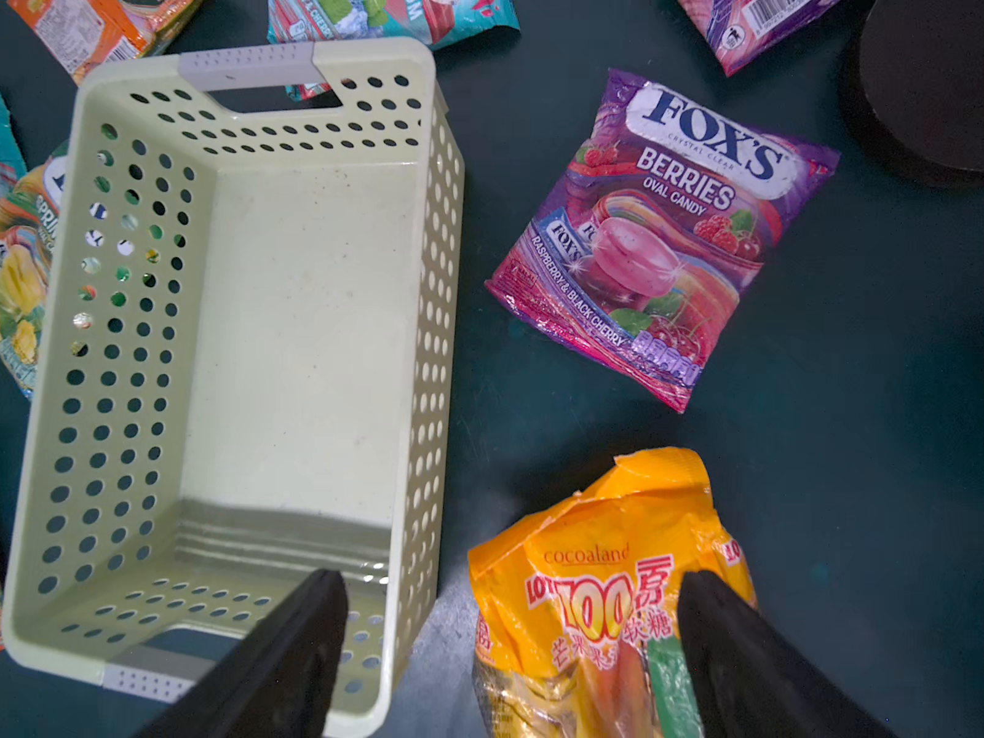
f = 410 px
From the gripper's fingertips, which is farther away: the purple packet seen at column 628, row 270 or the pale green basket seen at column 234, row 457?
the pale green basket
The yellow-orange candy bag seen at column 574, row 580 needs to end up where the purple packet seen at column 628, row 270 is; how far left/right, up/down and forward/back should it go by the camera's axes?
3.8 centimeters right / 14.6 centimeters up / 4.1 centimeters forward
